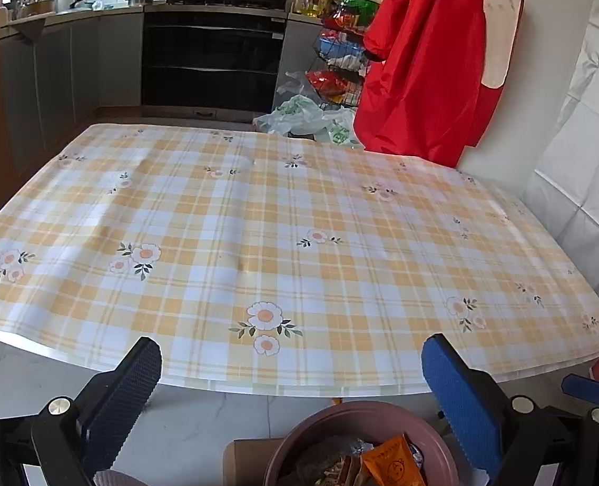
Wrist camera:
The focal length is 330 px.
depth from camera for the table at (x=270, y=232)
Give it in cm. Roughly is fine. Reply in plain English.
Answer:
The table at (x=270, y=232) sits 46 centimeters from the camera.
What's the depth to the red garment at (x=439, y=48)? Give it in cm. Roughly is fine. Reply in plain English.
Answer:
The estimated depth of the red garment at (x=439, y=48) from the camera is 59 centimeters.
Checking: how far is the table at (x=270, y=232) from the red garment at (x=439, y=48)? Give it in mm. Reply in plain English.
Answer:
As the crow flies, the table at (x=270, y=232) to the red garment at (x=439, y=48) is 578 millimeters.
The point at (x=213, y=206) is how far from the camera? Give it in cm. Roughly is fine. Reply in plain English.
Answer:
Measured from the camera, the point at (x=213, y=206) is 48 centimeters away.
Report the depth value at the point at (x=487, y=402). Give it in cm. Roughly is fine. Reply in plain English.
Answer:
The camera is separated from the point at (x=487, y=402) by 7 centimeters.
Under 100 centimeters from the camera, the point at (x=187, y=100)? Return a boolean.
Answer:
false
